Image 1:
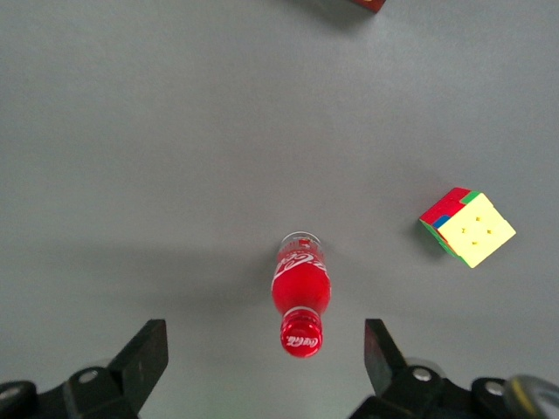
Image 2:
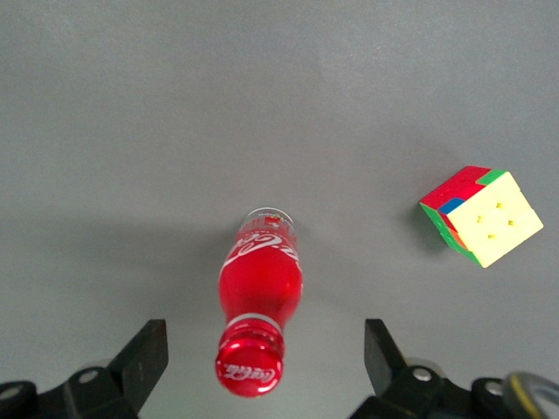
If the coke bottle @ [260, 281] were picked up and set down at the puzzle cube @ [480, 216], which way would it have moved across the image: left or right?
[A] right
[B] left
[A] right
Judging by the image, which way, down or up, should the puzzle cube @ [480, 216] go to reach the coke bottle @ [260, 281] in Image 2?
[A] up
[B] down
[B] down
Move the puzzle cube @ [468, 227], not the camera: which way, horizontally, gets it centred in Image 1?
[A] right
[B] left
[B] left
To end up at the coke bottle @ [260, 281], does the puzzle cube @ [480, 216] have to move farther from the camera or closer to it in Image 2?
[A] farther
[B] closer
[B] closer
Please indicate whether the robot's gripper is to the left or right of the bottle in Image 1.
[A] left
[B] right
[A] left
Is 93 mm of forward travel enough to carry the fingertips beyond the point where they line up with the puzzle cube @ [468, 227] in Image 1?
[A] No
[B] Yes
[A] No
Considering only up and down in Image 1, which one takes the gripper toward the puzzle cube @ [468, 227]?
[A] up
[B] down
[A] up
